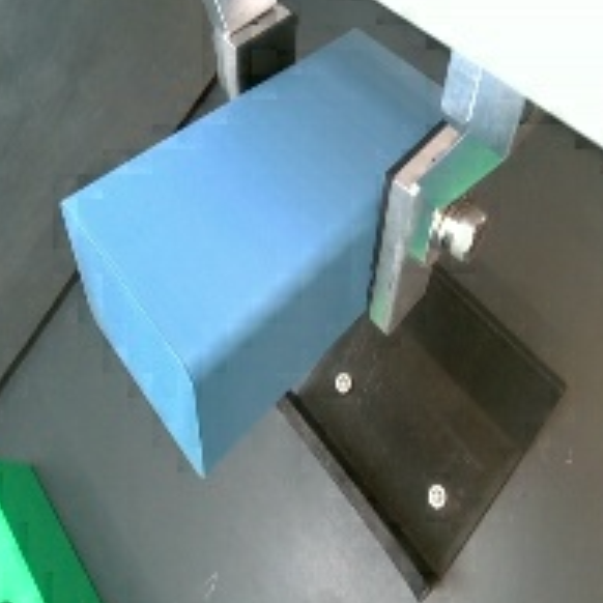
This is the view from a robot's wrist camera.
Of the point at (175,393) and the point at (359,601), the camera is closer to the point at (175,393).
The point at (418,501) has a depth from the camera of 0.279 metres.
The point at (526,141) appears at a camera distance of 0.323 metres.
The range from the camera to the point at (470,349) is 0.276 metres.
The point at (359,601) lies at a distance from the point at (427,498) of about 0.061 metres.
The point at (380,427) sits 0.298 metres from the camera.
